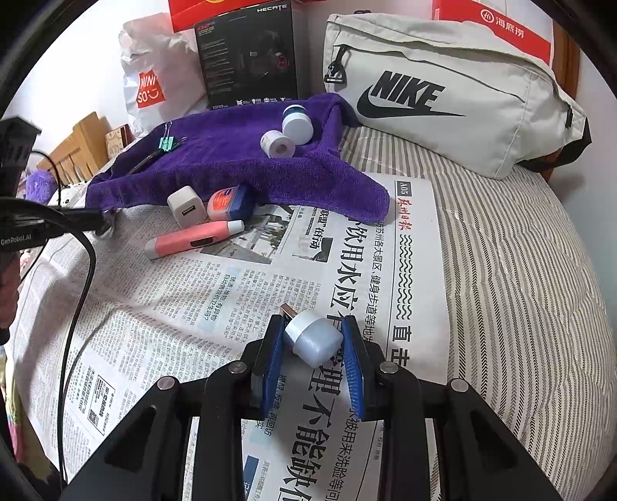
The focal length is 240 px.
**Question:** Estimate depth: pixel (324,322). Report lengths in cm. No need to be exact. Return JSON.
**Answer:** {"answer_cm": 11}

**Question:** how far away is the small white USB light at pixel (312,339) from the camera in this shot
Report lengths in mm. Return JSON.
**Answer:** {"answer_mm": 101}

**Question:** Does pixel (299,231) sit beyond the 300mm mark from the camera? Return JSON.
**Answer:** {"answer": false}

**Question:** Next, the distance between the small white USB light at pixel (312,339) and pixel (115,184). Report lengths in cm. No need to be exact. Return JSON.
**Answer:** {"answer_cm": 29}

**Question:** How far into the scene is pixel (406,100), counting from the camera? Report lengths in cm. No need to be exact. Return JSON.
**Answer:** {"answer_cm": 22}

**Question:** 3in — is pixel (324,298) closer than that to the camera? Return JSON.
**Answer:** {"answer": false}

